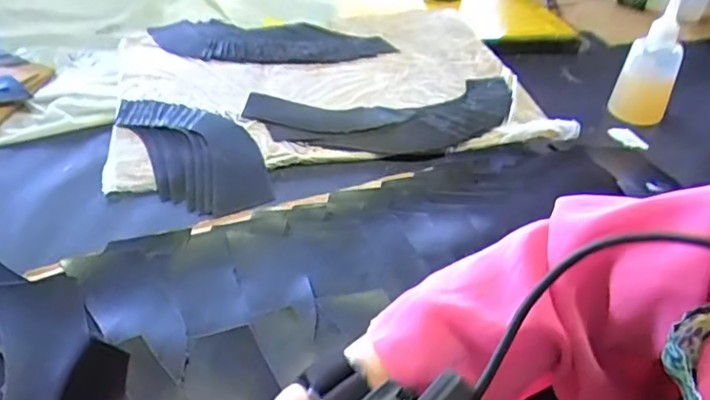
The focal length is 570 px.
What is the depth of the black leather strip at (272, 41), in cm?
76.5
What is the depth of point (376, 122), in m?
0.63
